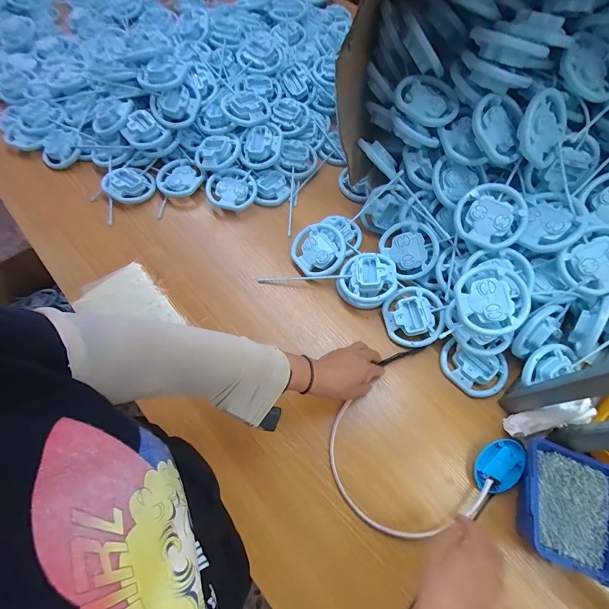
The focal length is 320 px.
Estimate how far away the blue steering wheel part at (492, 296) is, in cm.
47.8
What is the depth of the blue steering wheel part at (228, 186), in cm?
68.4
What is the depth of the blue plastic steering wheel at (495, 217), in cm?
50.5
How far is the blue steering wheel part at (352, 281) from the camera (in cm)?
59.1
